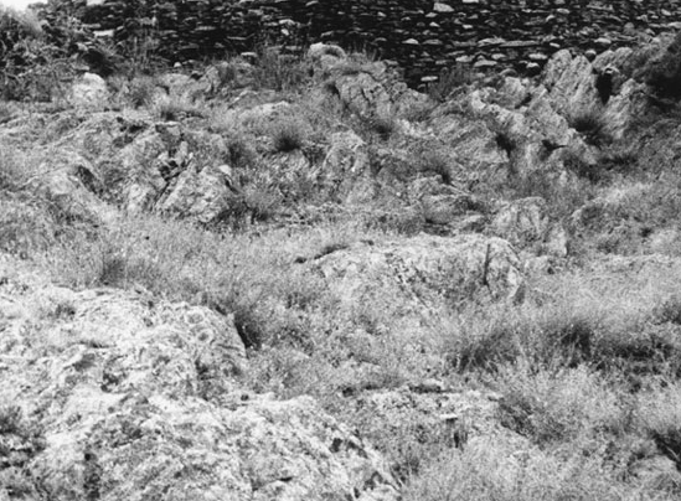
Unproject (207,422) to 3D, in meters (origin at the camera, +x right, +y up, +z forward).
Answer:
(-0.57, -0.73, 3.31)

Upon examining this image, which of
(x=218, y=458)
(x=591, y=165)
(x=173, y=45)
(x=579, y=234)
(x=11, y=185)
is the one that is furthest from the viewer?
(x=173, y=45)

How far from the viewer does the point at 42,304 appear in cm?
423

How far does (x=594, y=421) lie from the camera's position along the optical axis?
4370mm

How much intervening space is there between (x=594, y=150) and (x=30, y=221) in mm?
7074

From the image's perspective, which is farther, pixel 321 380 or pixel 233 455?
pixel 321 380

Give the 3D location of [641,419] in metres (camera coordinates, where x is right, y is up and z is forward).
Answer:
(1.70, -0.96, 4.36)

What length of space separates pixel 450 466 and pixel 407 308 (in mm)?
2217

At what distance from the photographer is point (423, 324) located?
18.4 ft

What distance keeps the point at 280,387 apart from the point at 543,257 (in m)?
3.98

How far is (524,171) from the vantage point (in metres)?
9.45

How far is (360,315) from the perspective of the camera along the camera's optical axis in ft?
18.2

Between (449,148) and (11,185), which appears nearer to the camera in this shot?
(11,185)

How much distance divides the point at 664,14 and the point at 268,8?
22.3ft

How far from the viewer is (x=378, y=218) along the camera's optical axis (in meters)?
7.94

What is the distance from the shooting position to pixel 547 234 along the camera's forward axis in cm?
795

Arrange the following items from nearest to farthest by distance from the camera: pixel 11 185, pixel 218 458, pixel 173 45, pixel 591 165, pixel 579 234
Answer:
1. pixel 218 458
2. pixel 11 185
3. pixel 579 234
4. pixel 591 165
5. pixel 173 45

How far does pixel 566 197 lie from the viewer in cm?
894

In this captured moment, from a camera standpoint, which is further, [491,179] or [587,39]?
[587,39]

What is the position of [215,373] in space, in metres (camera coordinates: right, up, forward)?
(-0.63, -0.63, 3.94)

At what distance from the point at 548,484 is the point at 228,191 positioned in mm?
4962

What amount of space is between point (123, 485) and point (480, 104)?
8827 mm

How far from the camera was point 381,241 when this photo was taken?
268 inches
